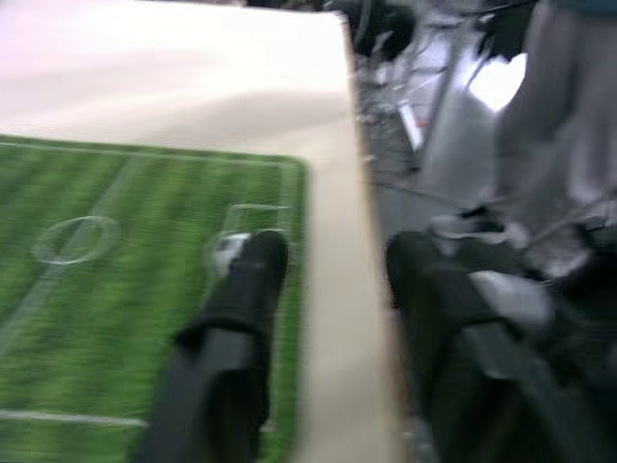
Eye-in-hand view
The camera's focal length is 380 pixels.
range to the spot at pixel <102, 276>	18 centimetres
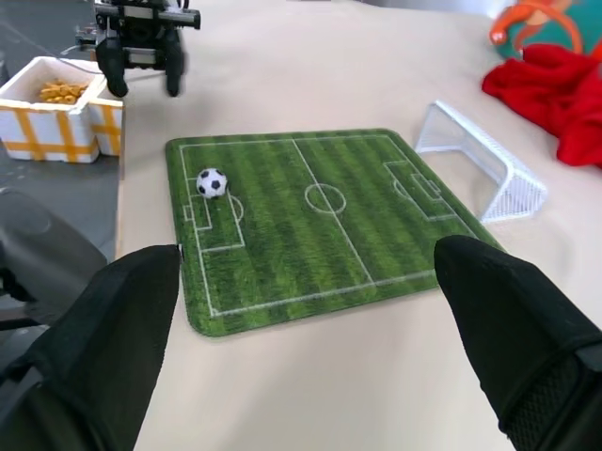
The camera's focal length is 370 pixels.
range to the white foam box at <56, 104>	129 centimetres
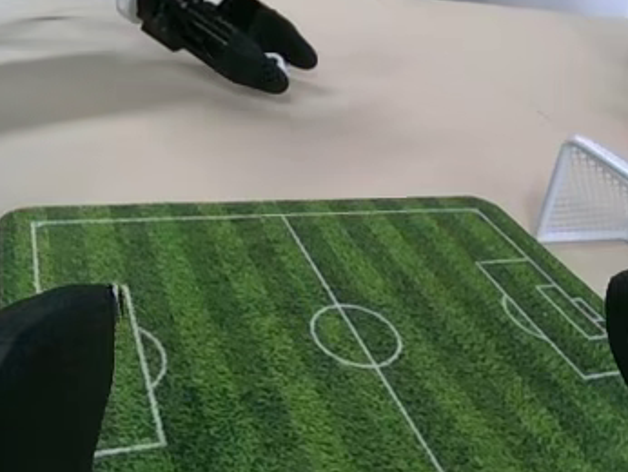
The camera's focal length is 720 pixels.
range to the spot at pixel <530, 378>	25 centimetres
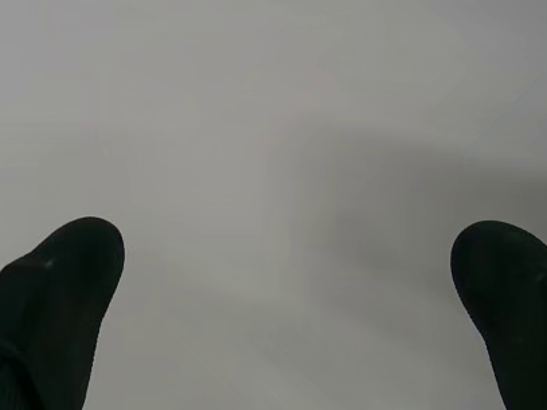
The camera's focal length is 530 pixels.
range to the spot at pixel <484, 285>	9 centimetres
